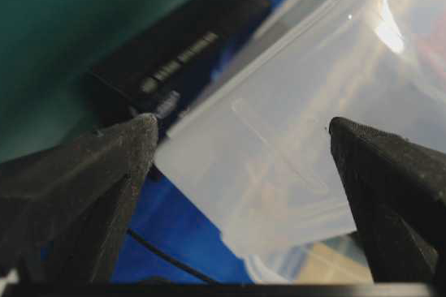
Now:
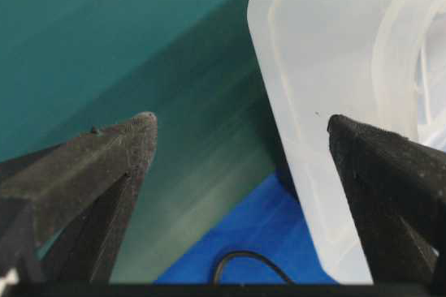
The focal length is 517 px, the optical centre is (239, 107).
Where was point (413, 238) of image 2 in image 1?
on the gripper
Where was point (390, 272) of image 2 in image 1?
on the gripper
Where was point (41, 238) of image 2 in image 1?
on the gripper
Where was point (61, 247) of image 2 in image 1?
on the gripper
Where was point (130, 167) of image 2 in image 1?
on the gripper
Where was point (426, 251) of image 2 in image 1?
on the gripper
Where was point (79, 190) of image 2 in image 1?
on the gripper
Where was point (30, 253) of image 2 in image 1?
on the gripper
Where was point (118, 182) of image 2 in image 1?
on the gripper
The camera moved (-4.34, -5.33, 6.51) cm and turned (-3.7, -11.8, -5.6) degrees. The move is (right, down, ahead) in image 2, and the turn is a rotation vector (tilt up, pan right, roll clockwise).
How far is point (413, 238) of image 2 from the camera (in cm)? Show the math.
In image 1: it moves with the camera, so can't triangulate
Depth ≈ 12.8 cm
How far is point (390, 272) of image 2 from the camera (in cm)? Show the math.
In image 1: it moves with the camera, so can't triangulate
Depth ≈ 12.3 cm
